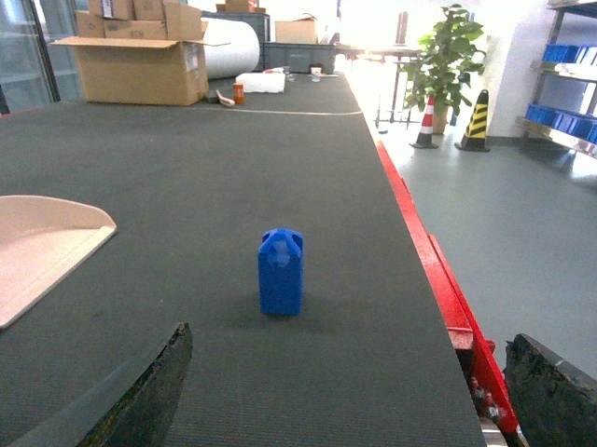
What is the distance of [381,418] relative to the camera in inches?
12.23

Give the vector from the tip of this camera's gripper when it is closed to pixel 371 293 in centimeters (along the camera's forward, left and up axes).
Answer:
(35.8, -7.1, -5.4)

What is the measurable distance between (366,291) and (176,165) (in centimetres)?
61.7

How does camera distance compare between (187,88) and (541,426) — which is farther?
(187,88)

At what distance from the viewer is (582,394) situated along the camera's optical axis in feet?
0.245

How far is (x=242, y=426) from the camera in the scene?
0.302m

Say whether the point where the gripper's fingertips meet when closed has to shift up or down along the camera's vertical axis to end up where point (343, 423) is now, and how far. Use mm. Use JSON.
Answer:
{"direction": "down", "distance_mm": 136}

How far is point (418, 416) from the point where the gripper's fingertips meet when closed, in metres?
0.264

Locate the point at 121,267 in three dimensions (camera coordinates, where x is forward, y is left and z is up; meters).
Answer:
(0.495, 0.247, -0.048)

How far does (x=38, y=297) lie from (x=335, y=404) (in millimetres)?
362

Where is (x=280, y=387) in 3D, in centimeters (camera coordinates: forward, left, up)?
(33.5, 2.4, -14.1)

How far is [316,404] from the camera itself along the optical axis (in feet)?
1.052

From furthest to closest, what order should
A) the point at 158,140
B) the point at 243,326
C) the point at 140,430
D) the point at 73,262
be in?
the point at 158,140
the point at 73,262
the point at 243,326
the point at 140,430

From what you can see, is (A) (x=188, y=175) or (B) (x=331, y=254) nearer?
(B) (x=331, y=254)

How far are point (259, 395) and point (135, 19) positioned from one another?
63.47 inches

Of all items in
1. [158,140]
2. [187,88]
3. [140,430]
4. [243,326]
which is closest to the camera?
[140,430]

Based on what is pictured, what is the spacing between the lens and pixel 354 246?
564mm

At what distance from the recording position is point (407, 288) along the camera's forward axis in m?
0.471

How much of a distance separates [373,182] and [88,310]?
0.593 meters

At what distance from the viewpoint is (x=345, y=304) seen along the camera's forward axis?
1.439 ft

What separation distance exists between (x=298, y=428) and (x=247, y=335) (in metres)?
0.115

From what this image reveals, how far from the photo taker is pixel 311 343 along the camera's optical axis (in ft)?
1.254

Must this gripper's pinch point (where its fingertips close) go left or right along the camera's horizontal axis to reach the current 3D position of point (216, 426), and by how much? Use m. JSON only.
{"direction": "left", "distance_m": 0.082}

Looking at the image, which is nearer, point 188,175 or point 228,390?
point 228,390

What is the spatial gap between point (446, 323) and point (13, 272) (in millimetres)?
539

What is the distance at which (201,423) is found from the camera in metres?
0.304

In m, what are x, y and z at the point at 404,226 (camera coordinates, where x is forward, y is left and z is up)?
(0.631, -0.165, 0.009)
